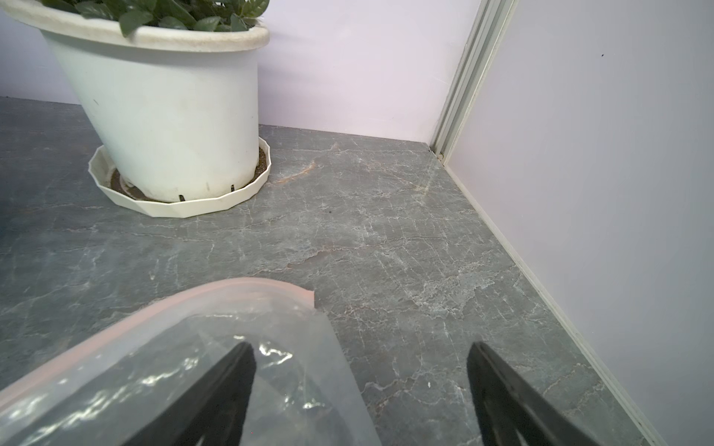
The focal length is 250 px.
- how far is the round white plastic pot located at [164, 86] off the gripper line vertically in the hand cam
[a] 86 mm up
[b] 86 mm down
- a
- to reach the round white plastic pot do the jaws go right?
[a] Yes
[b] No
- b
- From this vantage point, how far off is the round white plastic pot?
[a] 105 mm
[b] 176 mm
[c] 296 mm
[d] 497 mm
- b
